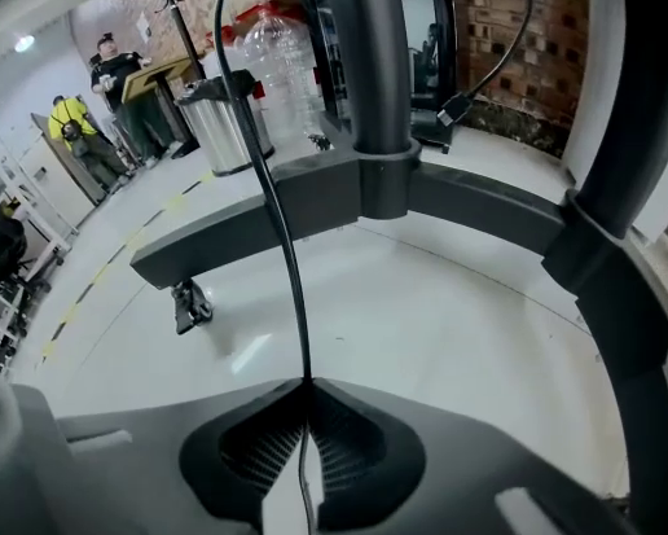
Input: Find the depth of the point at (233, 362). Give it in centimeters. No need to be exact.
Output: 18
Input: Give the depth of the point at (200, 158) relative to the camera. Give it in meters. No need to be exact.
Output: 0.88
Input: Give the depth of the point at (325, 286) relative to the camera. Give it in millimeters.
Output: 231
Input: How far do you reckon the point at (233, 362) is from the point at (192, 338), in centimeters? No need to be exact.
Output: 8
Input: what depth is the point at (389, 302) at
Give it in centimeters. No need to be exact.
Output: 21
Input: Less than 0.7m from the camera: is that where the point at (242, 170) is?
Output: Yes.
